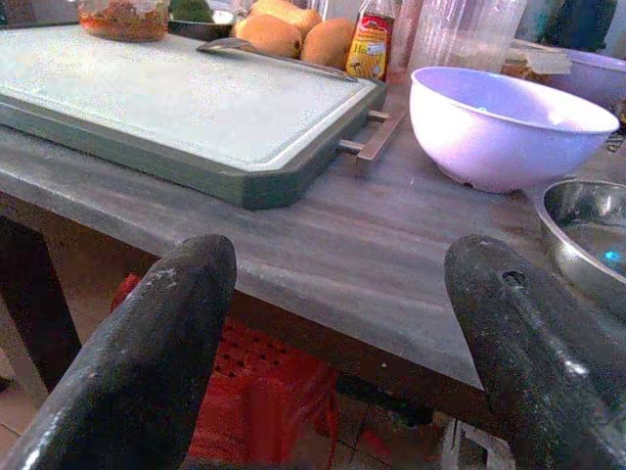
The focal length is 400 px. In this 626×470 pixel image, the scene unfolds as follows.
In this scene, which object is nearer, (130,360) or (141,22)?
(130,360)

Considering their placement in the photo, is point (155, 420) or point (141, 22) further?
point (141, 22)

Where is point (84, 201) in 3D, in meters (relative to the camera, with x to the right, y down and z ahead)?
(-0.127, -0.019, 0.217)

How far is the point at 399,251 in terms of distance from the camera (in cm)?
21.3

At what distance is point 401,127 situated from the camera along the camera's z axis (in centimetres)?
38.4

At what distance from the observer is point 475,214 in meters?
0.257

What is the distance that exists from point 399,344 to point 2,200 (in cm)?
24.7

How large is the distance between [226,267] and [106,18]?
427 millimetres

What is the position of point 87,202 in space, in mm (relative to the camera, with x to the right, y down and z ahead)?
(-126, -18, 217)

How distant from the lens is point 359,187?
0.266 meters

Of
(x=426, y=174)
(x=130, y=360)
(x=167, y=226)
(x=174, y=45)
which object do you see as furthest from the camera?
(x=174, y=45)

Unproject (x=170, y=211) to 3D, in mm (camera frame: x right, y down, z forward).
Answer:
(-79, -13, 216)

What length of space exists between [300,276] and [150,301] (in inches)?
4.94

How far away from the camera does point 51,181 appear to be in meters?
0.225

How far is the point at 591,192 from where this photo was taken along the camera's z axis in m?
0.259

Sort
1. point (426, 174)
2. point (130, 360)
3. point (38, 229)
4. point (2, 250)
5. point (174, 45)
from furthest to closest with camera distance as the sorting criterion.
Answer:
1. point (174, 45)
2. point (2, 250)
3. point (426, 174)
4. point (38, 229)
5. point (130, 360)

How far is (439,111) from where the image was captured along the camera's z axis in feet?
0.860

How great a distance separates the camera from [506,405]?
7.3 centimetres

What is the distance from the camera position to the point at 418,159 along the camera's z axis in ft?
1.051

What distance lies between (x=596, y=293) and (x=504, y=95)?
0.215 m

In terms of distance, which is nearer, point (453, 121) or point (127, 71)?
point (453, 121)

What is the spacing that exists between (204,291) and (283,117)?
9.67 inches

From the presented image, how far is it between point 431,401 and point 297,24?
47.8cm
